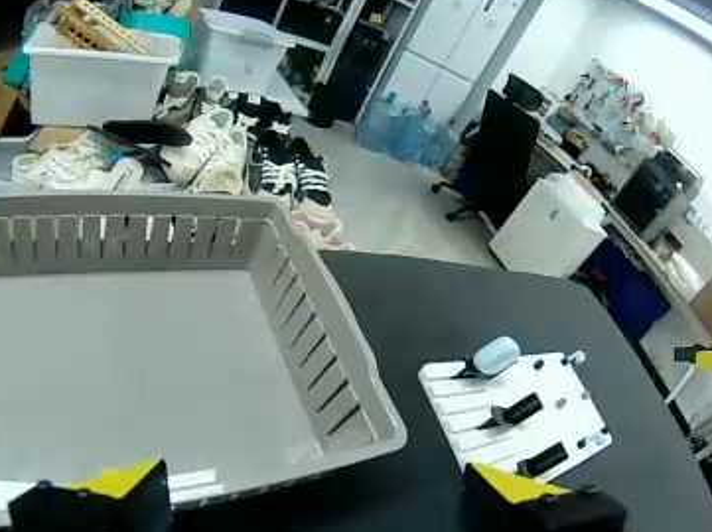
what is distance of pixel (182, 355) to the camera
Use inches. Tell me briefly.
Approximately 11.7 inches.
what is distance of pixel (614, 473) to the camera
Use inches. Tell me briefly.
Approximately 16.9 inches.
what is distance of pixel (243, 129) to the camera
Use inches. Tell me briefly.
Approximately 42.6 inches.
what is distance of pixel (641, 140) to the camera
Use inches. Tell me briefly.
Approximately 106.9 inches.
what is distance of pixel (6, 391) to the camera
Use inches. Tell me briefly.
Approximately 8.0 inches.
